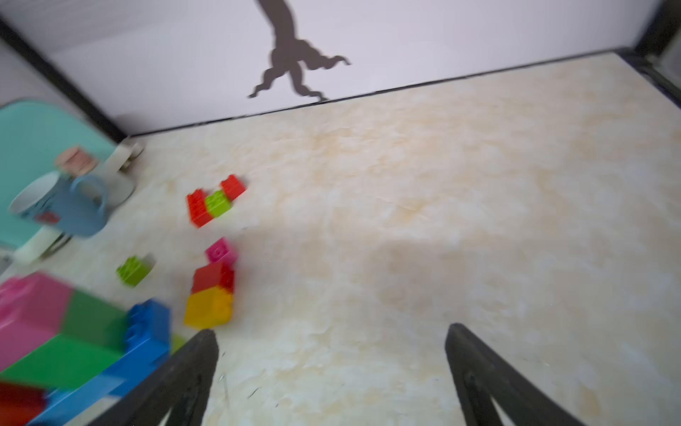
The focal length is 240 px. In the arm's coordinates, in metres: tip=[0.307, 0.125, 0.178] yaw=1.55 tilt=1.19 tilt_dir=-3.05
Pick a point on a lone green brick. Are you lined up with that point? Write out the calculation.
Lone green brick: at (134, 270)
Spot straight below the gripper: (384, 389)
Gap right in the picture ≈ -0.347 m
Gap up in the picture ≈ 0.138 m
Picture right, in the arm's axes = (cos(yaw), sin(yaw)) = (cos(1.55), sin(1.55)) = (0.021, 1.000)
Picture up, in the arm's axes = (-sin(yaw), cos(yaw)) = (-1.000, 0.021)
Move = gap right × picture right + gap up × picture up = -0.347 × (0.021, 1.000) + 0.138 × (-1.000, 0.021) = (-0.145, -0.344) m
New position = tip + move = (0.307, 0.125) + (-0.145, -0.344) = (0.162, -0.219) m
Distance to move = √((-0.145)² + (-0.344)²) = 0.373 m
Lined up (within 0.02 m)? 0.373 ≥ 0.02, so no
